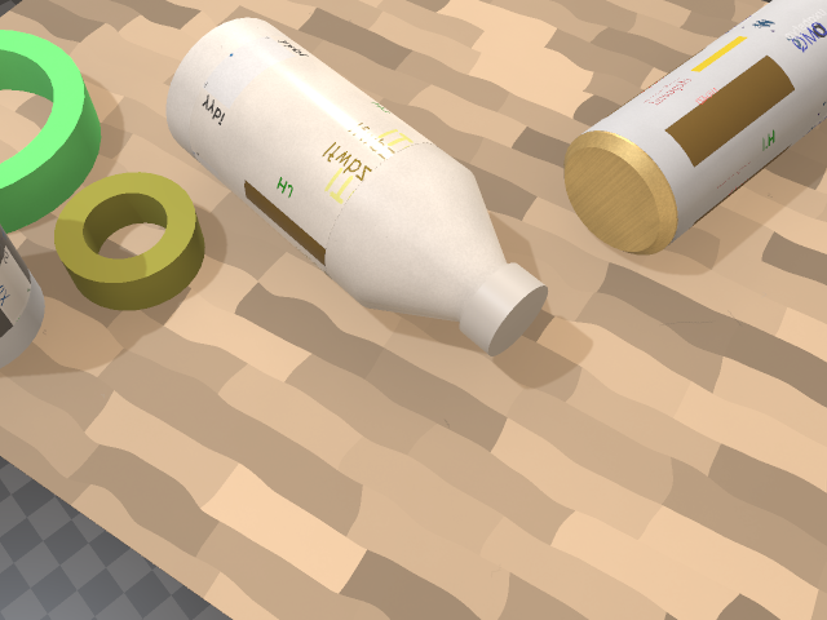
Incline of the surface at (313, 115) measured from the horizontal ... 8 degrees
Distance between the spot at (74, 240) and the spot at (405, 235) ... 13.1 centimeters
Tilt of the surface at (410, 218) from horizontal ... 36 degrees
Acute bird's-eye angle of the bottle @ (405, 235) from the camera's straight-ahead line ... 47 degrees
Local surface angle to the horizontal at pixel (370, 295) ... 87 degrees
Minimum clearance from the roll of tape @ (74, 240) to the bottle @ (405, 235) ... 1.2 centimeters
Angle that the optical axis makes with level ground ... 58 degrees
